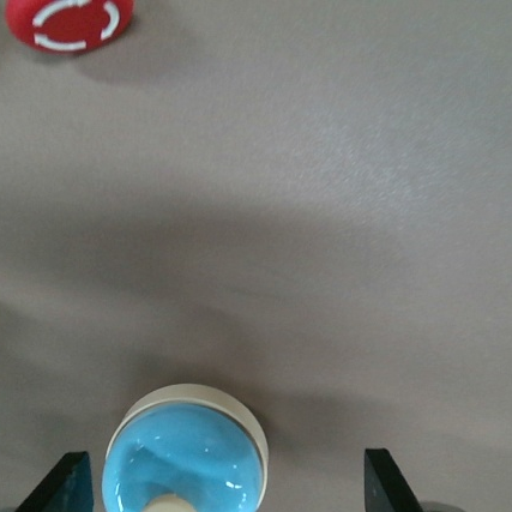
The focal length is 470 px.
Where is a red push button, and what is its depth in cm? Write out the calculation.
Pixel: (61, 26)
Edge pixels: (8, 26), (126, 26)
Apparent span = 126 - 8 = 118 px
Physical span ~ 3.6 cm
Distance from the camera = focal length * physical span / apparent span = 470 * 3.6 / 118 = 14.3 cm
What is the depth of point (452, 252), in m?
0.171
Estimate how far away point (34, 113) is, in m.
0.165
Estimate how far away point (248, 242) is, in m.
0.173
